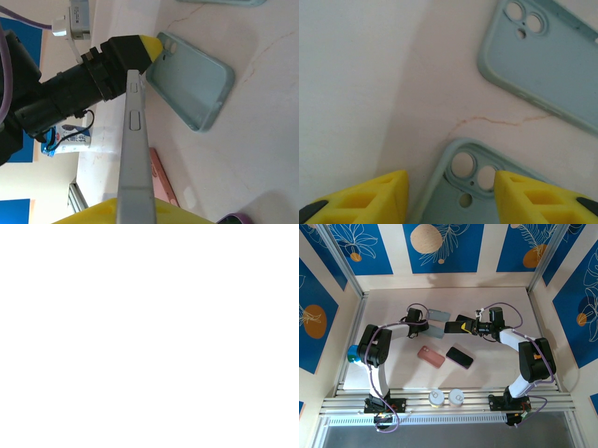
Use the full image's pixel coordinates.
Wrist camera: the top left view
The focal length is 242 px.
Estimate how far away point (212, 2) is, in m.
0.249
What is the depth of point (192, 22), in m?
0.281
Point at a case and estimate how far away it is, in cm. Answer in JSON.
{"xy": [191, 86], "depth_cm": 27.4}
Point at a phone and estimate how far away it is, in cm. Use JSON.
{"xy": [135, 161], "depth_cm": 8.0}
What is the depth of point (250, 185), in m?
0.199
